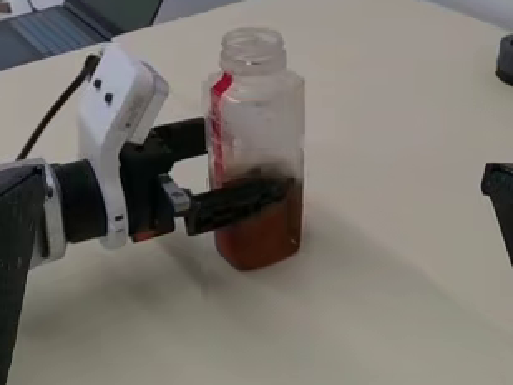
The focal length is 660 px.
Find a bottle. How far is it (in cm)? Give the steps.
Pixel: (253, 98)
Endpoints: (208, 149), (302, 149)
Span in the image = 302 − 208 = 94 px
Actual span ≈ 5.7 cm
Depth = focal length × actual span / span in the image = 660 × 5.7 / 94 = 40.0 cm
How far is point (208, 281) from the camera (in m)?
0.426
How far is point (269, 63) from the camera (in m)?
0.366
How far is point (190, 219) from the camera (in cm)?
38.0
